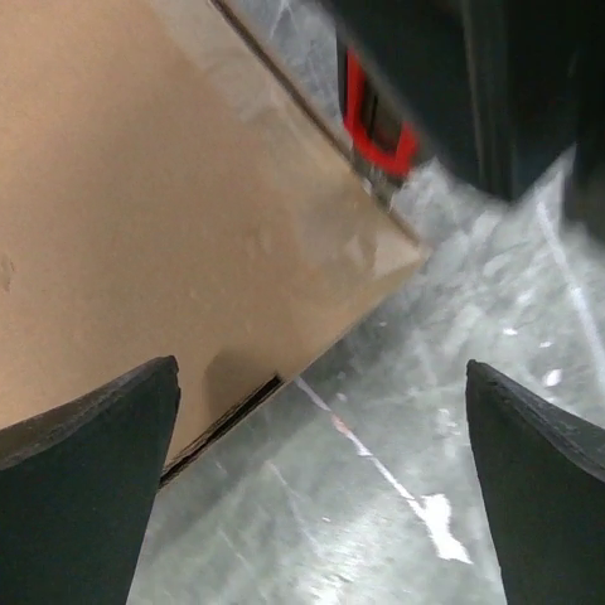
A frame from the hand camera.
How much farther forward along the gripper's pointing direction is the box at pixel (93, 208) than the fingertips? ~48 mm
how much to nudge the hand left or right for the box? left: 72 mm
